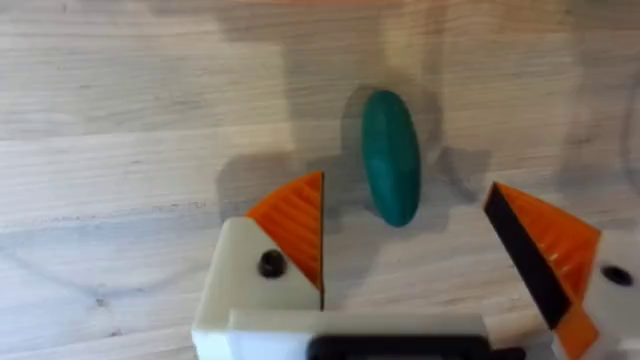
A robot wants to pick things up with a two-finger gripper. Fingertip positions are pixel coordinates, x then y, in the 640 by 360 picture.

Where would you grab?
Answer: [[344, 171], [425, 147]]

